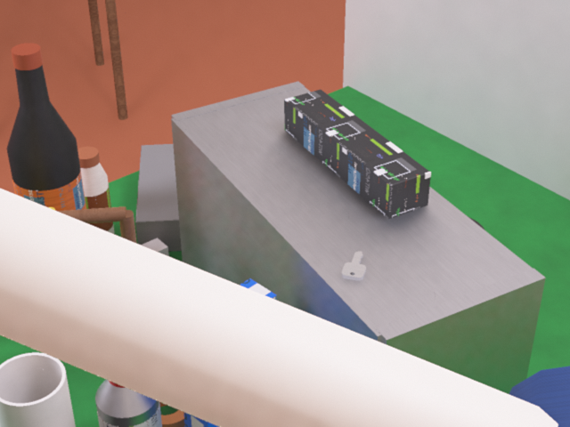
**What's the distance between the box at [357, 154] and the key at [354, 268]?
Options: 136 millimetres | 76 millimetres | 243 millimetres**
136 millimetres

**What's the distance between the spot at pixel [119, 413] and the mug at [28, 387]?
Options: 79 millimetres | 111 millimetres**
111 millimetres

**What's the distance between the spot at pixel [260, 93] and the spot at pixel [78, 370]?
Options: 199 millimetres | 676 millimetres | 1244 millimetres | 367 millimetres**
367 millimetres

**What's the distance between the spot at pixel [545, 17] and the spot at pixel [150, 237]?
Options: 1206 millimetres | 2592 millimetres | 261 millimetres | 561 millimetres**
561 millimetres

